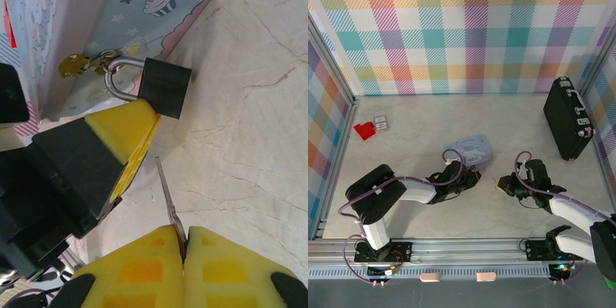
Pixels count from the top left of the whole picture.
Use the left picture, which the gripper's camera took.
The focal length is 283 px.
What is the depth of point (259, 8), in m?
0.128
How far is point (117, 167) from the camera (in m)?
0.156
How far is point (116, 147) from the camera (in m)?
0.155
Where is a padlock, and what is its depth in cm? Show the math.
Pixel: (164, 90)
Endpoints: (106, 72), (184, 94)
Size in the image = √((184 - 106)² + (94 - 72)²) = 81 px
True size ≈ 5.1 cm
Depth = focal length × true size / size in the image = 283 × 5.1 / 81 = 17.8 cm
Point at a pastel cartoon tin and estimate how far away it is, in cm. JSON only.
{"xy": [159, 6], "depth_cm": 14.0}
